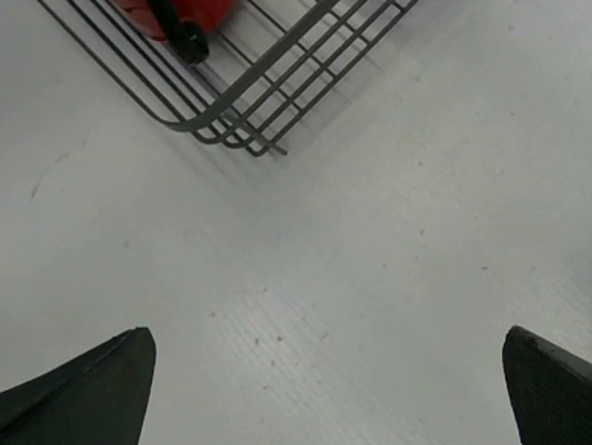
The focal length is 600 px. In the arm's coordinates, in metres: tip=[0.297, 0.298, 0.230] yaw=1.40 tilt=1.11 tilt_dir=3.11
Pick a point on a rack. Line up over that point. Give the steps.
Rack: at (306, 23)
Spot straight below the gripper: (428, 361)
Offset right in the picture ≈ -0.040 m
Offset up in the picture ≈ 0.156 m
Picture right, in the arm's axes = (cos(yaw), sin(yaw)) = (cos(1.40), sin(1.40)) = (0.170, 0.985)
Picture up, in the arm's axes = (-sin(yaw), cos(yaw)) = (-0.985, 0.170)
Move = offset right × picture right + offset up × picture up = -0.040 × (0.170, 0.985) + 0.156 × (-0.985, 0.170) = (-0.160, -0.013) m
Goal = tip + move = (0.297, 0.298) + (-0.160, -0.013) = (0.137, 0.285) m
Length of the move = √((-0.160)² + (-0.013)²) = 0.161 m
Lined up before the move (within 0.02 m)? 0.161 ≥ 0.02, so no
